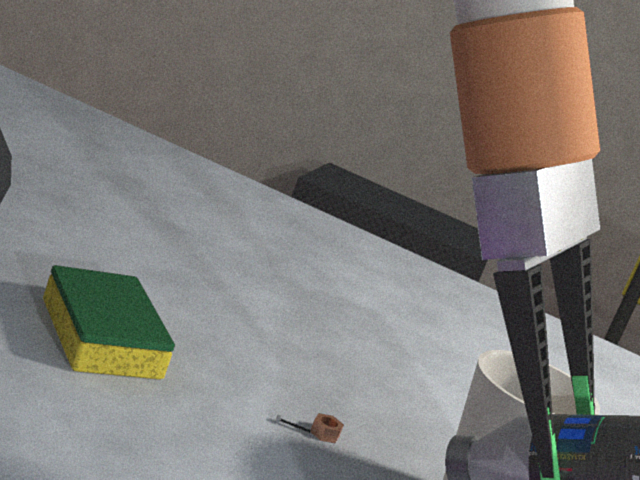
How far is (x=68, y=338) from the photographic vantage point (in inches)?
31.02

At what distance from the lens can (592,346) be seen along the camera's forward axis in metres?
0.67

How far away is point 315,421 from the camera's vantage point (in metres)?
0.81

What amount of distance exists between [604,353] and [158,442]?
1.857 feet

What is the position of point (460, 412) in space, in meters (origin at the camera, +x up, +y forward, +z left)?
(-0.133, 0.920, -0.108)

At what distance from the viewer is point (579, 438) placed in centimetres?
62.1

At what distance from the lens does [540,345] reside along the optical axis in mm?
601

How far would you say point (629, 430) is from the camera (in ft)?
2.01

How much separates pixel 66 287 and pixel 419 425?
10.74 inches

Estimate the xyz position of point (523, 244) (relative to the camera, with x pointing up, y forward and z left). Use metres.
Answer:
(-0.002, 0.594, -0.101)

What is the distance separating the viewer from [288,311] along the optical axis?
98.6 centimetres

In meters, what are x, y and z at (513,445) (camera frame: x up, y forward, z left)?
(-0.110, 0.638, -0.103)

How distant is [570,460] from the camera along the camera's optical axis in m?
0.62

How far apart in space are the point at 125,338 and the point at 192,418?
0.223 feet

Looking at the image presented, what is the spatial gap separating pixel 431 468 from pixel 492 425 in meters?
0.11

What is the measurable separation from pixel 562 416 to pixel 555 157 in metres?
0.15

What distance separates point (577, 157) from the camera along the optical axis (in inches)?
23.51
